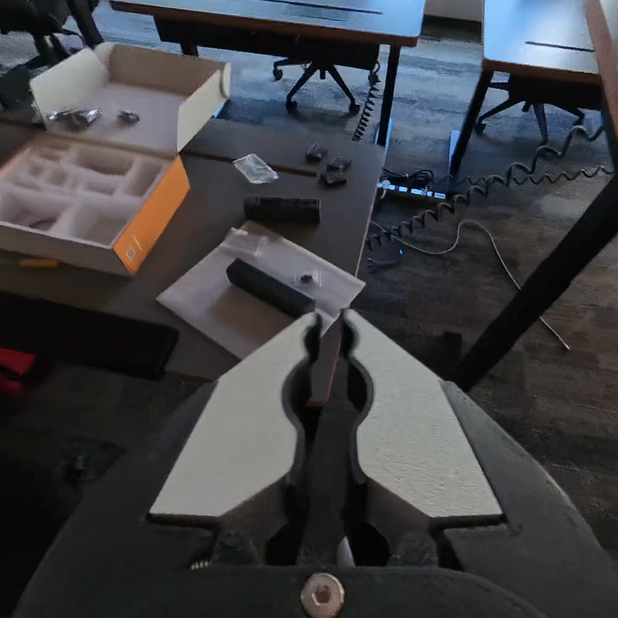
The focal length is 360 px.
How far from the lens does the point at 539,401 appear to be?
1.288 metres

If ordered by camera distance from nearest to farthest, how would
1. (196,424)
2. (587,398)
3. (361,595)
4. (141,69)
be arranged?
(361,595) → (196,424) → (141,69) → (587,398)

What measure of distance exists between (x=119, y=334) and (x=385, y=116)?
182.6 centimetres

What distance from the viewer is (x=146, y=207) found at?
0.773m

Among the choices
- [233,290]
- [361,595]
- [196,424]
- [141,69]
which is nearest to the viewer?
[361,595]

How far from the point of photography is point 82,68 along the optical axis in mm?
991

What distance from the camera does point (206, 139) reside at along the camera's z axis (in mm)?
1034

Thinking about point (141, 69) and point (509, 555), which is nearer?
point (509, 555)

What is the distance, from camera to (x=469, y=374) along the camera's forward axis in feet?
3.526

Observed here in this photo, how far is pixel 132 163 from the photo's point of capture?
0.851 metres

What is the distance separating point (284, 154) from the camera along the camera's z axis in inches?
39.17

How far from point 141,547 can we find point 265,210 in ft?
2.682

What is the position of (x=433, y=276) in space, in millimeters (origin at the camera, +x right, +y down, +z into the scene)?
(580, -143, 1642)

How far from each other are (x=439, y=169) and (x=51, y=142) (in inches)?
70.94

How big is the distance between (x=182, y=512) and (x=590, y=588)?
2.66 inches

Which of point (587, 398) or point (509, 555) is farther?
point (587, 398)

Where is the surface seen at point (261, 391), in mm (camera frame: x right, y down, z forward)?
(-12, 22, 92)

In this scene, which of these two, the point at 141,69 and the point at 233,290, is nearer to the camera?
the point at 233,290

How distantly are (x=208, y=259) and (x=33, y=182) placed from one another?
16.01 inches

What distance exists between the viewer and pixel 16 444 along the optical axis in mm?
1275

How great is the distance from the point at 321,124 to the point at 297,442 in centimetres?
249.5

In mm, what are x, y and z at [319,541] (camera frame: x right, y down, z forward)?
(36, 742, 1063)

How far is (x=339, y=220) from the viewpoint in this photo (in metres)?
0.854
